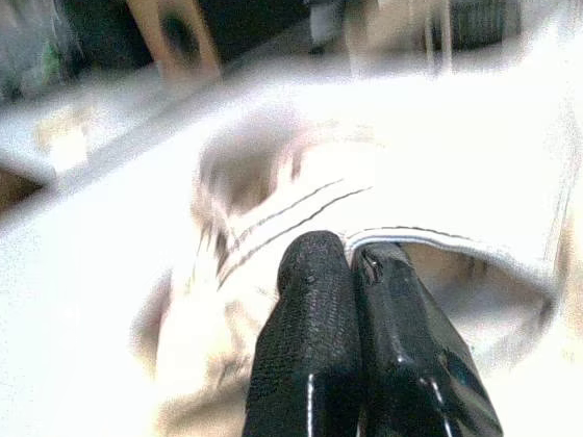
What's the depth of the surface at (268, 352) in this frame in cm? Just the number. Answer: 6.3
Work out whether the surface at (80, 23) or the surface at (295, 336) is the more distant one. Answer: surface at (80, 23)
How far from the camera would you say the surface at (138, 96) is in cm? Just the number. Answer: 86.4
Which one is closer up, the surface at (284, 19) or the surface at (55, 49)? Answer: surface at (284, 19)
